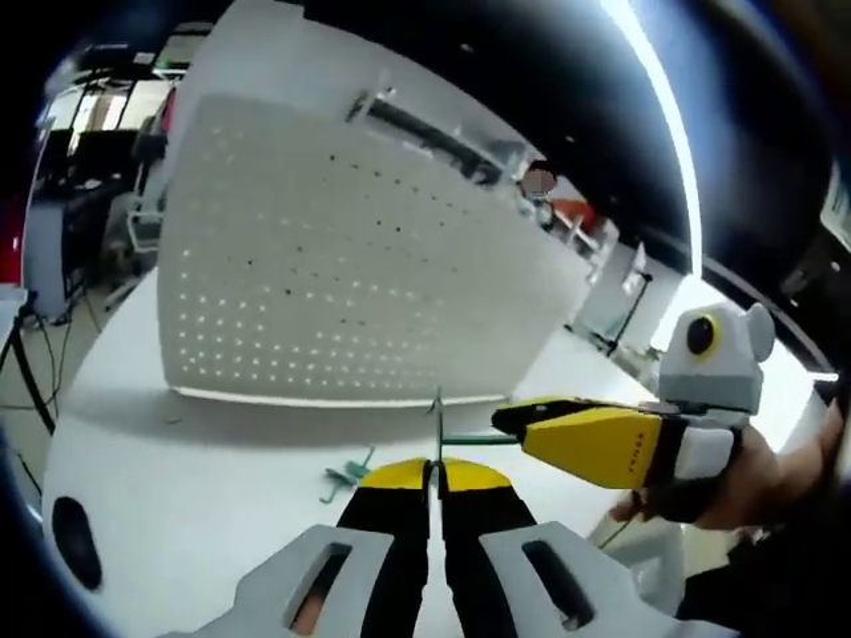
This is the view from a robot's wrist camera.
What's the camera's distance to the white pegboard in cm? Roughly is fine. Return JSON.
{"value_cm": 28}

